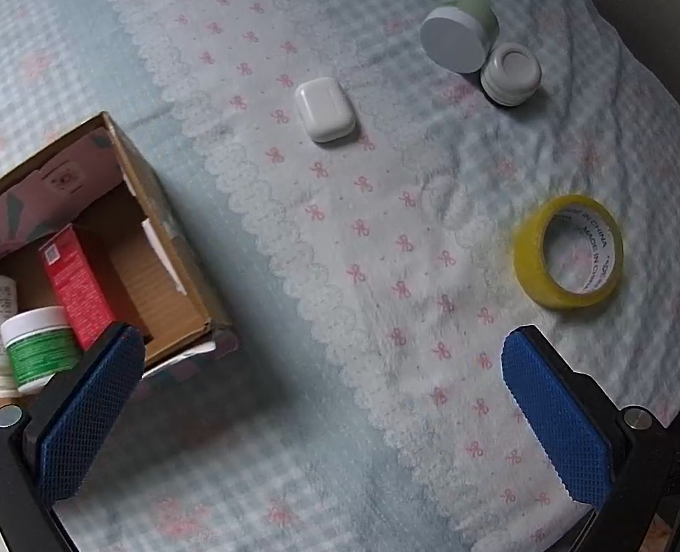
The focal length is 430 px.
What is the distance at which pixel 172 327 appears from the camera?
0.313m

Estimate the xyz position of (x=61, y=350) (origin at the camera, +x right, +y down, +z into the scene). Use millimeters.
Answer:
(-200, 62, 261)

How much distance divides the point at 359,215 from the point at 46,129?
30.6 cm

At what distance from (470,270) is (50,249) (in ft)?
1.093

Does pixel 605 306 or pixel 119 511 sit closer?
pixel 119 511

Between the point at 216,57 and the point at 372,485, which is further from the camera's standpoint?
the point at 216,57

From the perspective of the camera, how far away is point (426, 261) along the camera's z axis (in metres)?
0.333

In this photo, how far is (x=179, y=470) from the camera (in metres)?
0.297

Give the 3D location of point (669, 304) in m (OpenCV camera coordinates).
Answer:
(0.330, 0.044, 0.337)

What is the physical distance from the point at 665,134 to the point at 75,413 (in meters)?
0.549

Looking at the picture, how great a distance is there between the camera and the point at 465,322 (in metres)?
0.328

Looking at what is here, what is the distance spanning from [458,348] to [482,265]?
69 millimetres

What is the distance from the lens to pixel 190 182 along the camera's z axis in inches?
12.88

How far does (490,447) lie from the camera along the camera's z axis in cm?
31.2

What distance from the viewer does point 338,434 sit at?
0.310 m

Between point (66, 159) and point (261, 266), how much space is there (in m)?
0.169

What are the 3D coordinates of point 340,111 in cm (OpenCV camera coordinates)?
(0.1, -13.2, 32.8)

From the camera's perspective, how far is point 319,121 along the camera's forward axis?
1.071 ft

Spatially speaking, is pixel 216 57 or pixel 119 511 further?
pixel 216 57

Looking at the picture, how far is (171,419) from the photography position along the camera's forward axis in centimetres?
30.3

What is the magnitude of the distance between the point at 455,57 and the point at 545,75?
0.338 feet
